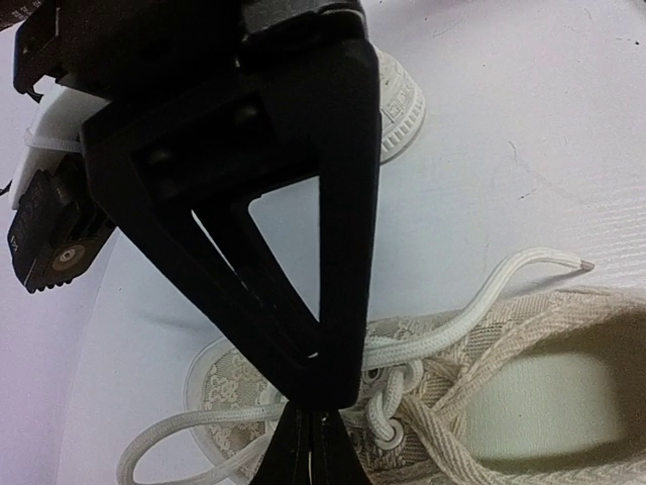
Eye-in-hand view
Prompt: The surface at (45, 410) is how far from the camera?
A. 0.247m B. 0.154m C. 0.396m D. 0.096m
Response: C

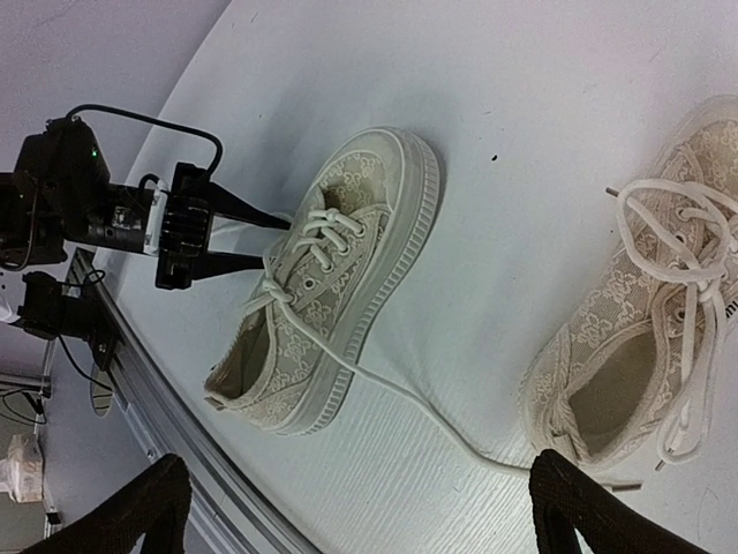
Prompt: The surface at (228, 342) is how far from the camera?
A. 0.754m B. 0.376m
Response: B

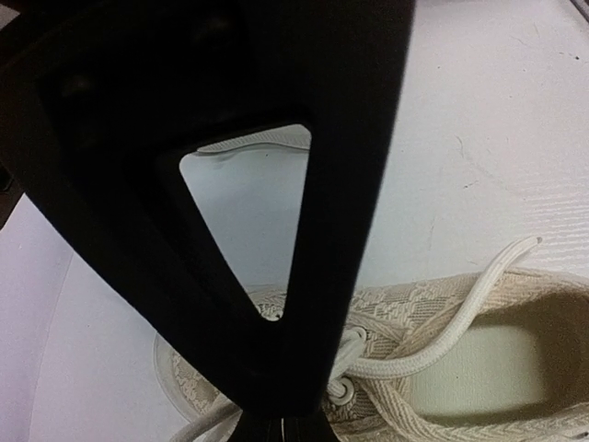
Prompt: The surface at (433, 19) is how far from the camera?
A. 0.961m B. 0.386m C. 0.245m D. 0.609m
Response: C

